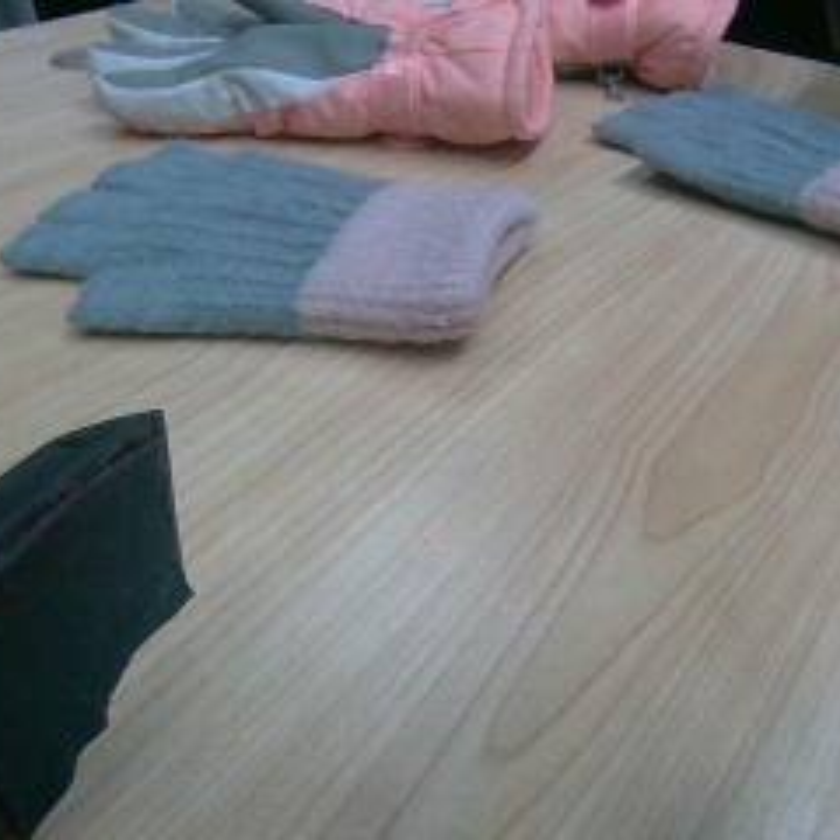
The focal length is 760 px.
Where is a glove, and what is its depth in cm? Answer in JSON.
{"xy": [246, 243], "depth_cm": 23.1}
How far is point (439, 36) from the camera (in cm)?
30.1
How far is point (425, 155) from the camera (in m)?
0.312
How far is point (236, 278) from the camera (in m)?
0.219
